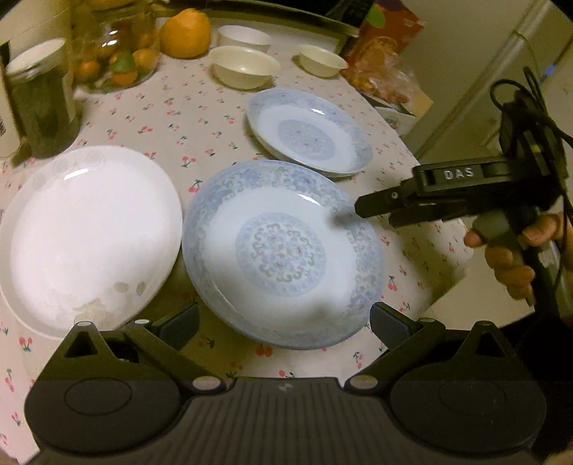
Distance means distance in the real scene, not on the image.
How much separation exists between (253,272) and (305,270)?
47 mm

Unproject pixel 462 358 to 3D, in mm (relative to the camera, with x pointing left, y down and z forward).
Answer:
(-52, 34, 60)

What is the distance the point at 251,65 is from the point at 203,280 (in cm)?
38.0

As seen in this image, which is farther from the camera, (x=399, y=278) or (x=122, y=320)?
(x=399, y=278)

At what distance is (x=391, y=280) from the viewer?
269mm

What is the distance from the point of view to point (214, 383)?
0.191ft

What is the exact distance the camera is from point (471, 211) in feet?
0.592

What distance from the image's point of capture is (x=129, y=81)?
27.2 centimetres

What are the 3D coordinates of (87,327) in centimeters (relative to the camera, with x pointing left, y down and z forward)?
(7.2, 3.1, 7.4)

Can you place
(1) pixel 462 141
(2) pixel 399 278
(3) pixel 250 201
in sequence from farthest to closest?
(1) pixel 462 141, (2) pixel 399 278, (3) pixel 250 201

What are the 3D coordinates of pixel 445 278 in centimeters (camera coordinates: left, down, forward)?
(-21.2, 4.7, 30.5)

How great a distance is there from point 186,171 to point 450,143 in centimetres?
91.8

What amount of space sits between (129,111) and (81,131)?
0.066m

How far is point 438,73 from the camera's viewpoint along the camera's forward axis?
2.187 feet

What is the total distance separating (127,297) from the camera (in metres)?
0.167

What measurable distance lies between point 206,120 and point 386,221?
10.14 inches

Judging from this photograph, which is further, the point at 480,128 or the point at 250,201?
the point at 480,128

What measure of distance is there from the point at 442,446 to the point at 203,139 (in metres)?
0.317

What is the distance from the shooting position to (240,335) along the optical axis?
0.191 metres

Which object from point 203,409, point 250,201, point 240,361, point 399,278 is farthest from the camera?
point 399,278

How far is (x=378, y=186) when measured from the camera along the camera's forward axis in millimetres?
346

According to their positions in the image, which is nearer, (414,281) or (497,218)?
(497,218)

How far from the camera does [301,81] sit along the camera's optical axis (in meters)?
0.445
